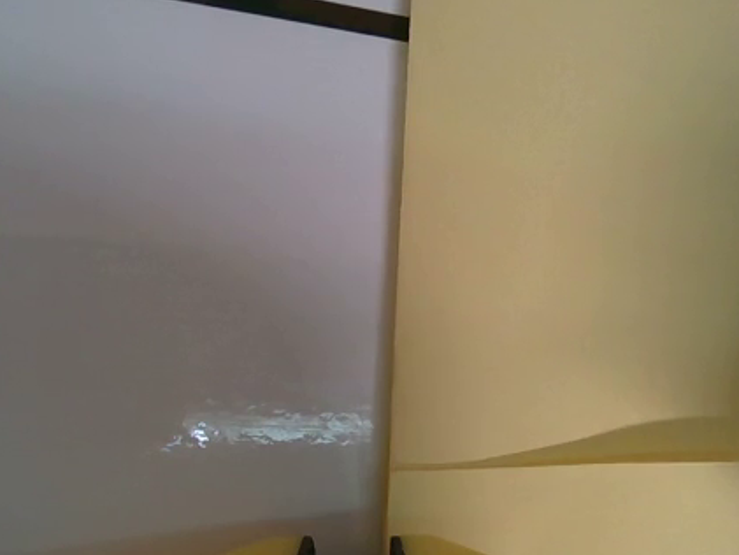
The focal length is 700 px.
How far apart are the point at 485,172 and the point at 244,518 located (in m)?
0.063

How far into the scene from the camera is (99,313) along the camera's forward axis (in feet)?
0.283

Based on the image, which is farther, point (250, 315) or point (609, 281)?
point (609, 281)

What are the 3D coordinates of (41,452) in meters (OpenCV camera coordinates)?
(-0.040, 0.021, 0.082)

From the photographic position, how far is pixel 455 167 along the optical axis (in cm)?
10.9

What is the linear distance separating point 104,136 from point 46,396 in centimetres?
3.4

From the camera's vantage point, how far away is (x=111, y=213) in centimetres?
8.8

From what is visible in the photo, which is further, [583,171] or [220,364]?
[583,171]

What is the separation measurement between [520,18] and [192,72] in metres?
0.056

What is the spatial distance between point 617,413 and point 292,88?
7.4 centimetres

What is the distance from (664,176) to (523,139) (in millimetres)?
30

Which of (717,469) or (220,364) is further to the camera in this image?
(717,469)

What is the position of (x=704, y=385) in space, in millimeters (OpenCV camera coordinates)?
(60, 19, 125)

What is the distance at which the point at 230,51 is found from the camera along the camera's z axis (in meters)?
0.097

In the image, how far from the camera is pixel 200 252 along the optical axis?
0.092m

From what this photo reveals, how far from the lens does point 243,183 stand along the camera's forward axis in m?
0.096

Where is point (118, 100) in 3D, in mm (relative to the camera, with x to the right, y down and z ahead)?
(-33, -23, 90)

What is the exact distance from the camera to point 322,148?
10.1 cm

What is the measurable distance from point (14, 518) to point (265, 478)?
0.102 feet

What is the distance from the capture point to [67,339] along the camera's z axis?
0.277 feet

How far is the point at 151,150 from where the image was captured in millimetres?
91
